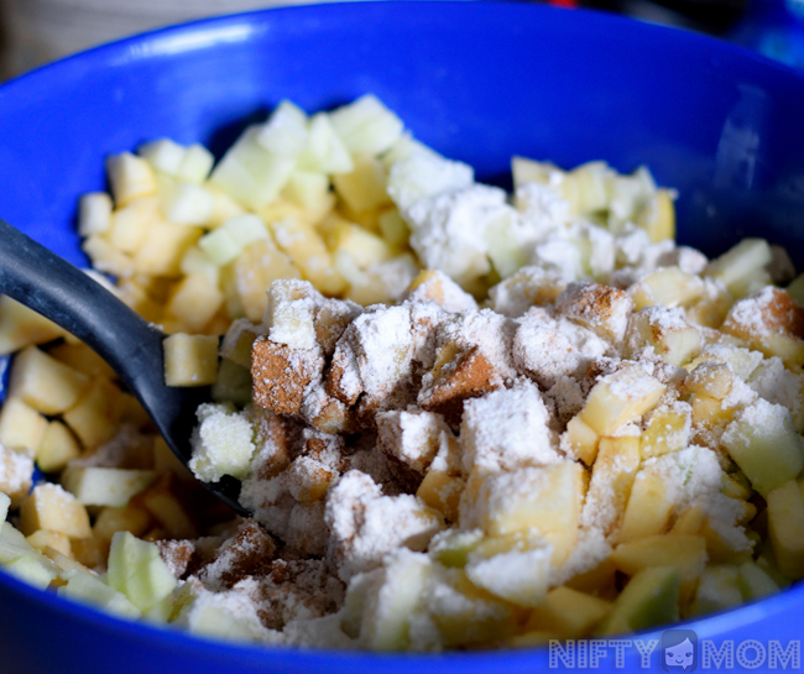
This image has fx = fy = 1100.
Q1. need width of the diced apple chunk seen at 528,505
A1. 0.7 inches

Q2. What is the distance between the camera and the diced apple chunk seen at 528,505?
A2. 6.3 inches

